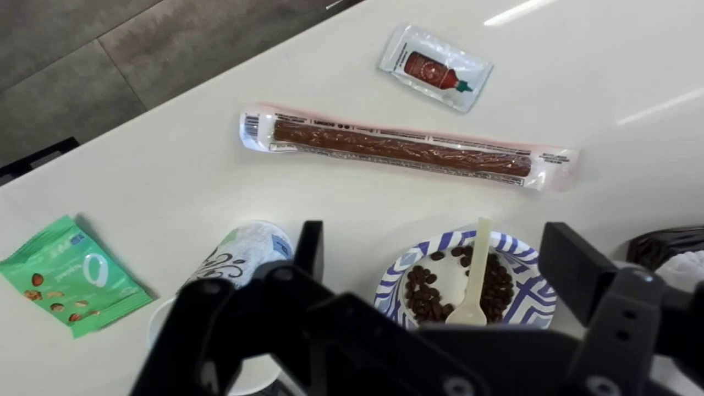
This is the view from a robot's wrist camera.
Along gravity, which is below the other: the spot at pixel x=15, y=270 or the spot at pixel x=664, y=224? spot at pixel x=664, y=224
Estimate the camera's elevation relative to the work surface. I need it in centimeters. 30.2
